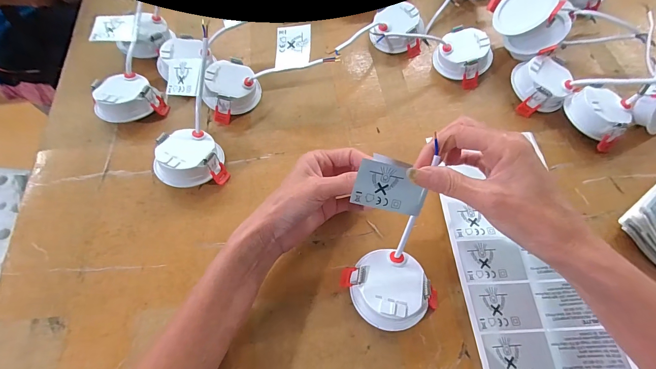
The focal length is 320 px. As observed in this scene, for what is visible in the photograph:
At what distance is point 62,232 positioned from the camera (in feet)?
1.068

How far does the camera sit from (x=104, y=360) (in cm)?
27.7

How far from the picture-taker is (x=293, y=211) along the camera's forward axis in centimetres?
26.1

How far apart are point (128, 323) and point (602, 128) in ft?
1.736

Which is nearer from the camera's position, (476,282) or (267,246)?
(267,246)

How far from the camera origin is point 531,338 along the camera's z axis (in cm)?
28.1

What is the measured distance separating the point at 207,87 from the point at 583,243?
380 mm

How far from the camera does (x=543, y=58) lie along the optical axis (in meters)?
0.386

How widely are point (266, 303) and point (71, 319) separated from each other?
18.1 centimetres

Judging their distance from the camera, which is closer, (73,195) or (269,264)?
(269,264)

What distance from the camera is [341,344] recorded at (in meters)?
0.284

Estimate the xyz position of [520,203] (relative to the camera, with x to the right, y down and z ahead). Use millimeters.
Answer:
(128, 12, 211)

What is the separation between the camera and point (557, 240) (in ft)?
0.675

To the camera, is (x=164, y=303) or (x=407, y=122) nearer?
(x=164, y=303)

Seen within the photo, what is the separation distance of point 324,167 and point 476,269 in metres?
0.176

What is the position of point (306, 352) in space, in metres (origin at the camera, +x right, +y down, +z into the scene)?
(-0.019, 0.150, 0.282)

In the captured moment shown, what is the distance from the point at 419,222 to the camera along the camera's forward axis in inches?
13.19

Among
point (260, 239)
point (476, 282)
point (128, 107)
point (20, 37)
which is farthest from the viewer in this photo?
point (20, 37)

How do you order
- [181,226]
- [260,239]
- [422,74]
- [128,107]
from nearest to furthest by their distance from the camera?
[260,239] < [181,226] < [128,107] < [422,74]

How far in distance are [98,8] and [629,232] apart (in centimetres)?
72.6

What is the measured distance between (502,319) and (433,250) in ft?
0.273

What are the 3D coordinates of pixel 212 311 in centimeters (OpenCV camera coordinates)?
(-8.8, 9.8, 24.3)

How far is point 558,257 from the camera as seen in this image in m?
0.208
